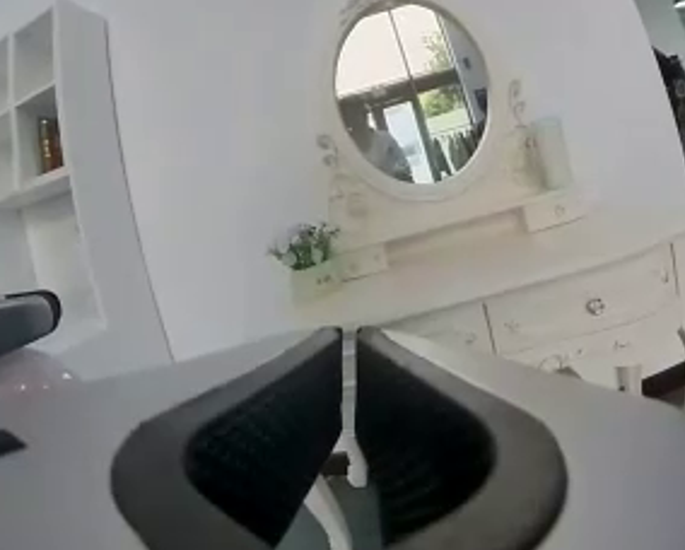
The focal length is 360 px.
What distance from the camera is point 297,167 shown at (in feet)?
3.437

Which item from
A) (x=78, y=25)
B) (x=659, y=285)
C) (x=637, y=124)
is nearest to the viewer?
(x=659, y=285)

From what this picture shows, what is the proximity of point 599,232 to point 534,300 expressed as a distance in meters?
0.295

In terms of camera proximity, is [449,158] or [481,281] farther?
[449,158]

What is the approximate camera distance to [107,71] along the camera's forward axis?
1104 millimetres

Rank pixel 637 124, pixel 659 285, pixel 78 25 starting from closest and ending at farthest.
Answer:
pixel 659 285, pixel 637 124, pixel 78 25

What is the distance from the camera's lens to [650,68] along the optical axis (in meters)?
0.801

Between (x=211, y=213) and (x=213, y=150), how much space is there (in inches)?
8.11

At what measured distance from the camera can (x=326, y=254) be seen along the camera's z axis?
36.05 inches

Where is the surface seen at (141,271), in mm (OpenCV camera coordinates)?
(-721, 17, 1255)

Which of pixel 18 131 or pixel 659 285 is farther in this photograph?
pixel 18 131

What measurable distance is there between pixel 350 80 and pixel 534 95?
0.547 metres

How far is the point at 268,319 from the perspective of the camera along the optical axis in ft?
3.972

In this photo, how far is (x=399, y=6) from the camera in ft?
2.841

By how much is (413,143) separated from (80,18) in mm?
1300

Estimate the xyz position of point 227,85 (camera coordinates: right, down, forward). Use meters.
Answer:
(-0.377, -0.584, 1.024)

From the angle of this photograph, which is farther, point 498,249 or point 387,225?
point 387,225

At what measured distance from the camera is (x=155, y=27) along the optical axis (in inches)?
40.34

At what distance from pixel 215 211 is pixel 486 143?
34.00 inches

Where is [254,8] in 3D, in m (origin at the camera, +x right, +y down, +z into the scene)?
(-0.298, -0.829, 0.936)

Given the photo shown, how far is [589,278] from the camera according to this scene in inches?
23.86

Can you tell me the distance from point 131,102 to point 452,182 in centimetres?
115.7

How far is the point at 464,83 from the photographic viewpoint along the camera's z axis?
90.9 cm
